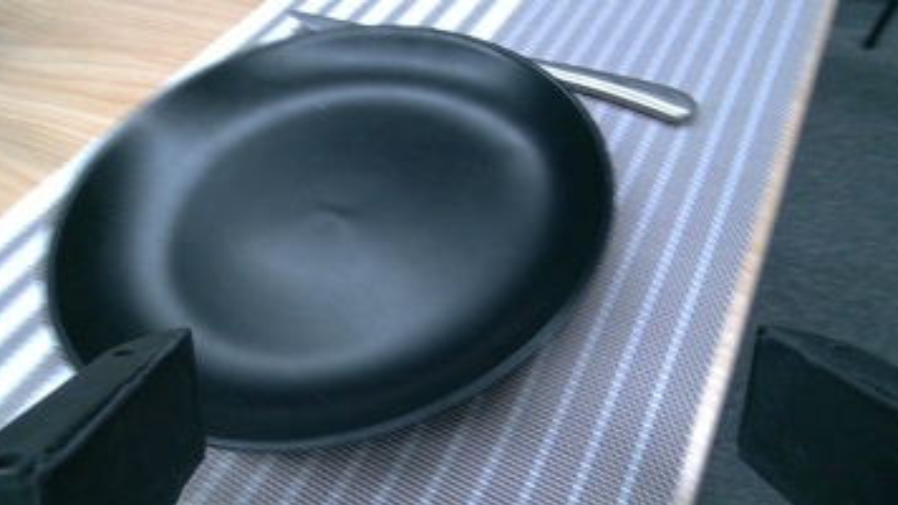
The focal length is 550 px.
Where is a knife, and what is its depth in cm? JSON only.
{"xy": [659, 102], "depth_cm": 25.1}
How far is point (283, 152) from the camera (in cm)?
25.1
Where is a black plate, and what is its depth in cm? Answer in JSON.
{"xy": [336, 210], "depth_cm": 22.8}
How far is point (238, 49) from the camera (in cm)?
32.0
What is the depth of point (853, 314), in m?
0.903
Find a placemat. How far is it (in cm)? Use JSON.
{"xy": [515, 503], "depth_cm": 16.1}
